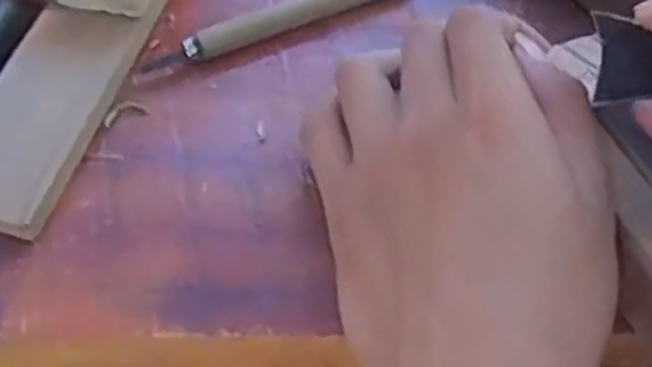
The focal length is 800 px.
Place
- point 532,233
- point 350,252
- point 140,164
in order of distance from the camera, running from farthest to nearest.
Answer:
point 140,164, point 350,252, point 532,233

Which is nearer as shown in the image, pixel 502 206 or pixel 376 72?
pixel 502 206

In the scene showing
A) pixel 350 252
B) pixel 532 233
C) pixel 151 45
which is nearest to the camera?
pixel 532 233

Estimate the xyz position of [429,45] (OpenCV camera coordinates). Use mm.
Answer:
(36, -48, 276)

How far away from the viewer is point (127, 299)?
26.8 cm

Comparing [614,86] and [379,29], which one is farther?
[379,29]

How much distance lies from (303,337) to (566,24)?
185mm

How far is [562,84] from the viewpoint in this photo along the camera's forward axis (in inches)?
10.41

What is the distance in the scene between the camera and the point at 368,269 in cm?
25.4

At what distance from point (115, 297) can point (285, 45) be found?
127 mm

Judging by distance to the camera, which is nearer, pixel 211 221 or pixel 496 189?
pixel 496 189

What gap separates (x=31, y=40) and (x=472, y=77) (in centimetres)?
18.2

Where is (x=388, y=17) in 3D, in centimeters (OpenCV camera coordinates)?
(2.7, -7.3, 34.9)

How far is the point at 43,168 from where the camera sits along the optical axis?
290 mm

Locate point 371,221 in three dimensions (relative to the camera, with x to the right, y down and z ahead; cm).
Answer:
(1.4, 1.2, 25.7)

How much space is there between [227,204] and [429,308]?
92 millimetres

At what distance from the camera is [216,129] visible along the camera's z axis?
0.312 m

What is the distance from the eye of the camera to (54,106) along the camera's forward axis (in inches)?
12.09

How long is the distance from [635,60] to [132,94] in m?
0.187

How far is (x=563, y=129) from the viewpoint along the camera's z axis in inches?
9.91

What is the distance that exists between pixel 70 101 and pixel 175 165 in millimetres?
51

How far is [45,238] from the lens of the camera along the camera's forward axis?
0.924ft

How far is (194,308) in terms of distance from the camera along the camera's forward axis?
26.9cm
